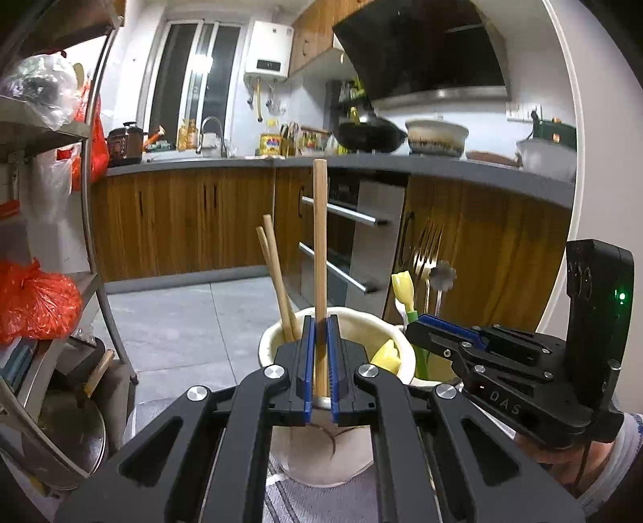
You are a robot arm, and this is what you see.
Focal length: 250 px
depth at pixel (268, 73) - 58.3 inches.
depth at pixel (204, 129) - 62.7 inches.
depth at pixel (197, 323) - 44.0 inches.
